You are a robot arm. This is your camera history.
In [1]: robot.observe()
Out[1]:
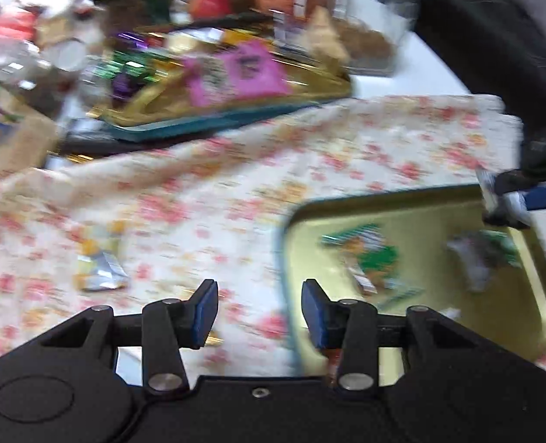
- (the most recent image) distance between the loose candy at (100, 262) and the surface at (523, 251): 456 millimetres
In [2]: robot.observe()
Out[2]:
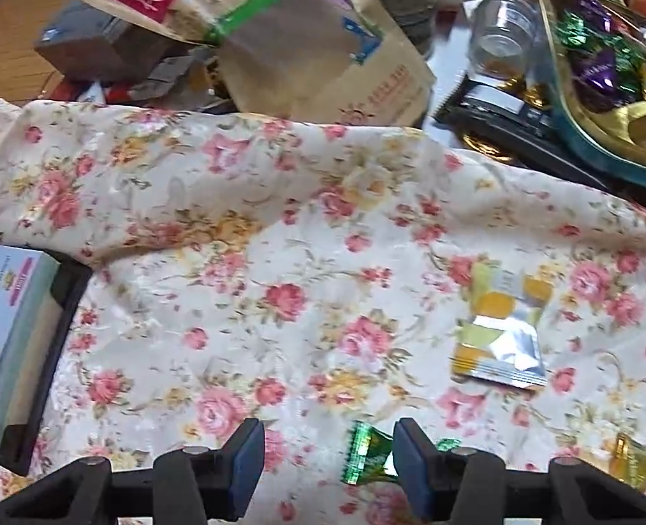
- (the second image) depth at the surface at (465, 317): 263 millimetres
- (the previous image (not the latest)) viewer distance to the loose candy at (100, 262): 263 millimetres
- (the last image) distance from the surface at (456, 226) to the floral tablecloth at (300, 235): 95 millimetres
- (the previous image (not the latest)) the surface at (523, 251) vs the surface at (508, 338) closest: The surface at (508, 338)
